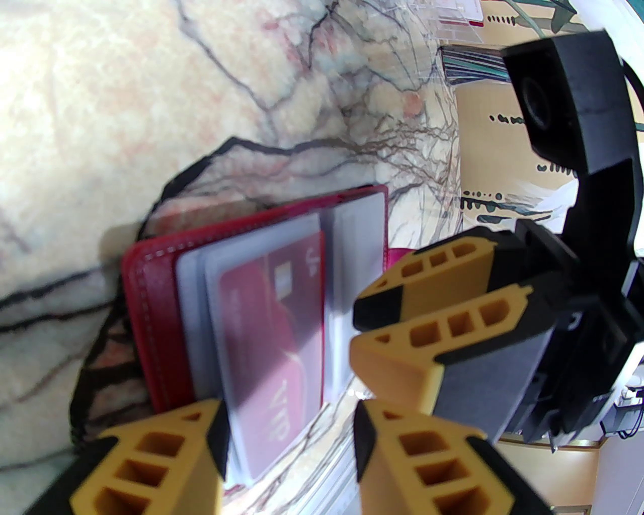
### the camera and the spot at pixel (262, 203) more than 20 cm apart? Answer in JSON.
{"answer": false}

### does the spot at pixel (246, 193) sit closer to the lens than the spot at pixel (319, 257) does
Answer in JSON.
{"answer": true}

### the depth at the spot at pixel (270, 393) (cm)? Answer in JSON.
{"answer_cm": 10.8}

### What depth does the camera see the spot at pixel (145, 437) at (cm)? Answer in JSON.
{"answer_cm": 6.5}

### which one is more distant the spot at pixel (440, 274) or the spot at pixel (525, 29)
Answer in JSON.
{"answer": "spot at pixel (525, 29)"}

